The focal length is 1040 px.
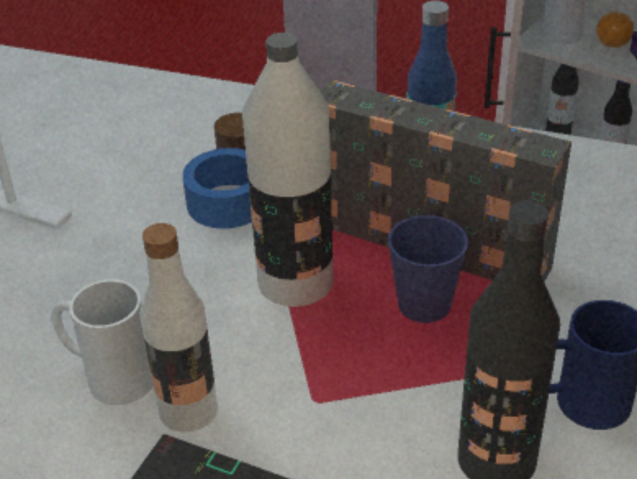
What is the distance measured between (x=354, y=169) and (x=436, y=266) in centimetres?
18.1

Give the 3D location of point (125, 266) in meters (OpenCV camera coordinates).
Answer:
(-0.229, 0.032, 1.228)

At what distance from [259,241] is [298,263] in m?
0.049

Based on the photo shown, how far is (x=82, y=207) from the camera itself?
4.327 ft

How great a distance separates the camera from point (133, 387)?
105.3 cm

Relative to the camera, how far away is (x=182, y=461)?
98.0 centimetres

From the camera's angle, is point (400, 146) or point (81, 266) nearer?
point (400, 146)

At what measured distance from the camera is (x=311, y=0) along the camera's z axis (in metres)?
2.640

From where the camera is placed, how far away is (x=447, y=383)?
1.071m

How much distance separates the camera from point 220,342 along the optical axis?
112.7 cm

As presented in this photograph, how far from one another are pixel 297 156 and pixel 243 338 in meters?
0.221

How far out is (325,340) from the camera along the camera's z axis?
44.25 inches

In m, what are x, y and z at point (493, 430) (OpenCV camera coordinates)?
(0.155, 0.169, 0.915)

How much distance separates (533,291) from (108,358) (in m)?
0.427

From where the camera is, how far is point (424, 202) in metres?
1.169
